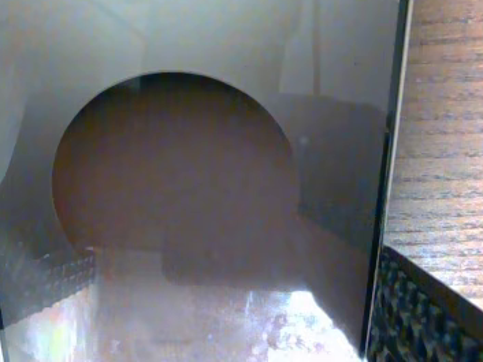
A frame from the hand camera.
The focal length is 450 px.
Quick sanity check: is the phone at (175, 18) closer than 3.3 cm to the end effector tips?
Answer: no
